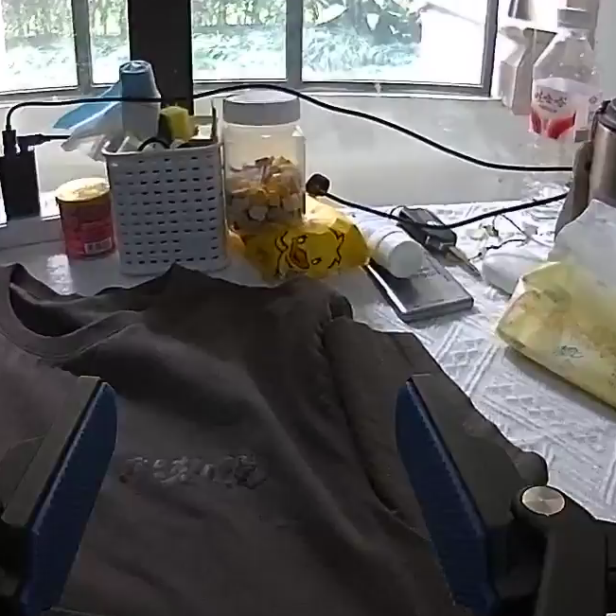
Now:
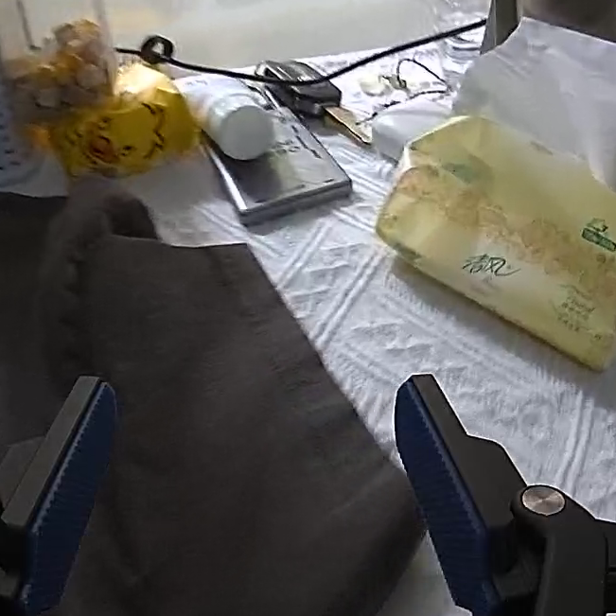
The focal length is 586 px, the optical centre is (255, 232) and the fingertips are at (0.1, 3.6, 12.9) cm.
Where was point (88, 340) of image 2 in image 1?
[340, 387]
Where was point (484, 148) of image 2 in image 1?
[568, 282]
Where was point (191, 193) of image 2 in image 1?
[363, 296]
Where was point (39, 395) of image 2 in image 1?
[307, 415]
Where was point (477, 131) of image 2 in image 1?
[564, 271]
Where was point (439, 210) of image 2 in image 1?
[538, 319]
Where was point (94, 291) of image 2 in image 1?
[336, 355]
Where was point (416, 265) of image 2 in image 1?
[522, 352]
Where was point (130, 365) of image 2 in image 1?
[368, 399]
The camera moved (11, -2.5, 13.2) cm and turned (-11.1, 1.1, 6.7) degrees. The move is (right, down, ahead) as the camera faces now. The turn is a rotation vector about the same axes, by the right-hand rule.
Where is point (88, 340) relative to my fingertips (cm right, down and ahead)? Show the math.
Same point in image 1: (340, 387)
Lens distortion: small
With the camera's turn undone = (340, 387) rotated by (11.1, -1.1, -6.7) degrees = (337, 260)
Disparity in x = 337 − 88 = 249 px
Pixels from centre = 337 − 255 = 82 px
Depth = (focal length × move right − pixels from centre × move ahead) ÷ disparity = (586 × 11 − 82 × 13.2) ÷ 249 = (6446 − 1082.4) ÷ 249 = 5363.6 ÷ 249 = 21.5 cm
Right of the camera ≈ -6.4 cm
Down from the camera ≈ 4.2 cm
Offset = (right, down, depth) − fingertips = (-6.4, 4.2, 21.5) − (0.1, 3.6, 12.9) = (-6.5, 0.6, 8.6) cm
Between the fingers? no
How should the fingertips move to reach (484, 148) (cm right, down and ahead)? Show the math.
Same point in image 1: (568, 282)
Lens distortion: too large to triangulate
Depth ≈ 23.0 cm
Right of the camera ≈ 9.6 cm
Down from the camera ≈ -3.5 cm
Offset = (right, down, depth) − fingertips = (9.6, -3.5, 23.0) − (0.1, 3.6, 12.9) = (9.5, -7.1, 10.1) cm
Between the fingers? no
